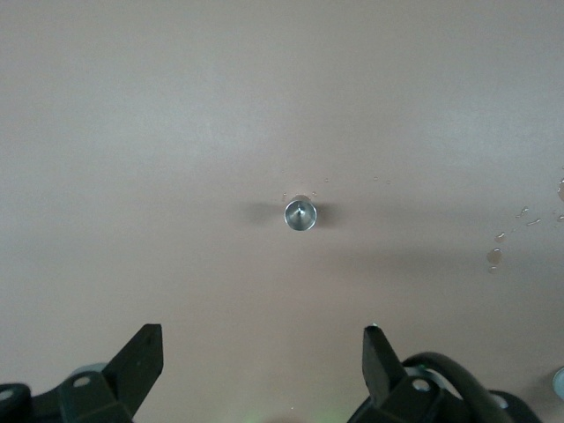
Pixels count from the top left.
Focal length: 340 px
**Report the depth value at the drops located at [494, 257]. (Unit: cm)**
62.8 cm

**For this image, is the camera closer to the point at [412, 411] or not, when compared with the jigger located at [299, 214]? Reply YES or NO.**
YES

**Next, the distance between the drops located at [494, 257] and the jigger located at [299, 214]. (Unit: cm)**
37.2 cm

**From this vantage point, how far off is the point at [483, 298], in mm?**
641 mm

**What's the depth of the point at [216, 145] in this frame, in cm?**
62.0 cm

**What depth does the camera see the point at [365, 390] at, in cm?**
68.0 cm

